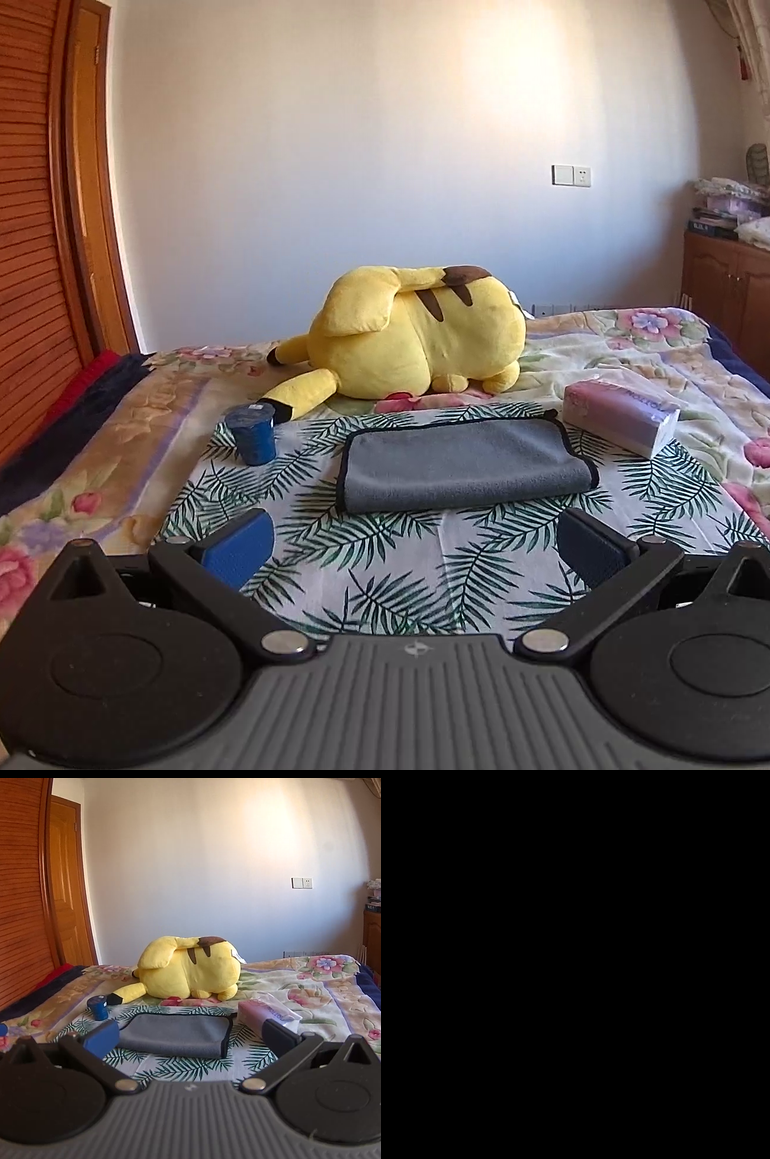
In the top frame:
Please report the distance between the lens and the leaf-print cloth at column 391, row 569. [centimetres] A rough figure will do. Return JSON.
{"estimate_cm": 38}
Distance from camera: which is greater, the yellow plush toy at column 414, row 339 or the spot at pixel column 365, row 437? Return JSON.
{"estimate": "yellow plush toy at column 414, row 339"}
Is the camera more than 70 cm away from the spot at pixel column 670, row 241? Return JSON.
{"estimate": true}
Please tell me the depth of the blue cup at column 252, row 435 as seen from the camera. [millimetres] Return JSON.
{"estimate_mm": 542}
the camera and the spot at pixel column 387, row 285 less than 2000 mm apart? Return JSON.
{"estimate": true}
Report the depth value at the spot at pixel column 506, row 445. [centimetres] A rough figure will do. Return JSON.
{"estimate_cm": 54}
